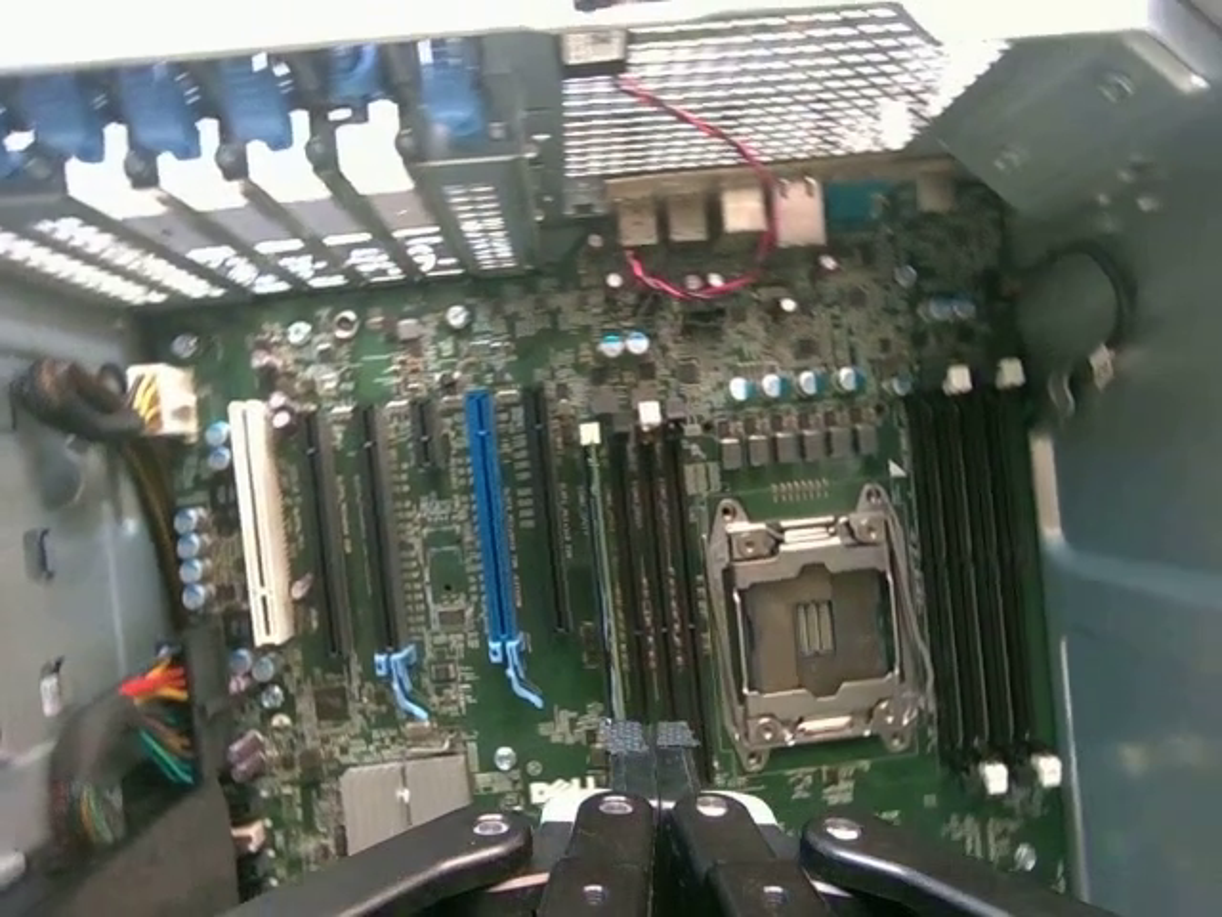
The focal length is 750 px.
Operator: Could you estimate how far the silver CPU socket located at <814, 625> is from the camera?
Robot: 28.5 cm.
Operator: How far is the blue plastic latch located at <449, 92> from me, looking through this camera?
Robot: 16.0 cm.
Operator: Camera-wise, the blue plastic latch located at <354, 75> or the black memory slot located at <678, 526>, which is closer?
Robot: The blue plastic latch.
